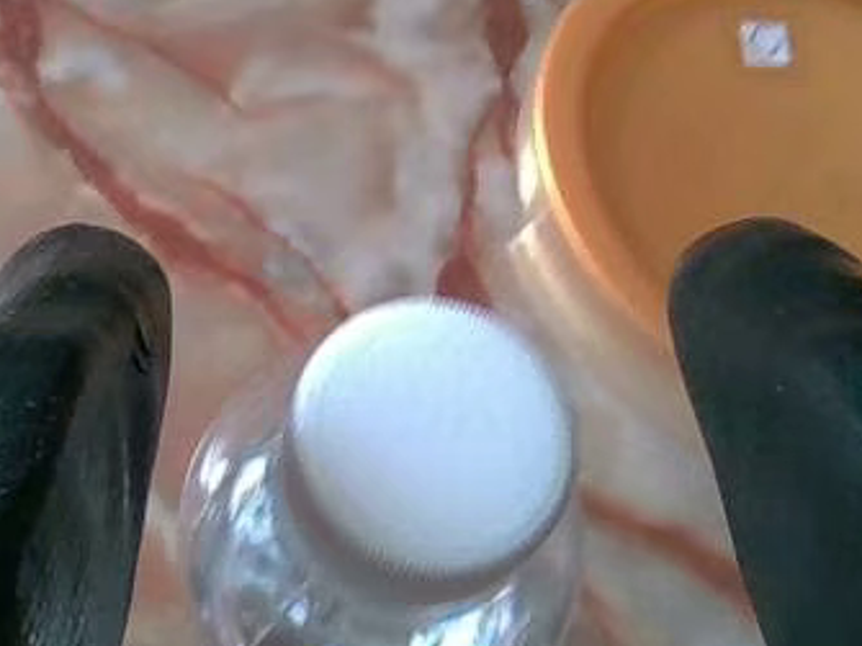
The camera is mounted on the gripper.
How wide does the white ribbed cap at [433, 431] measure?
Answer:
2.8 centimeters.
What's the depth to the white ribbed cap at [433, 431]?
Answer:
10.4 centimeters.
How far does the bottle at [376, 513] lie from the point of view of this shot?
Answer:
10.3 centimeters.
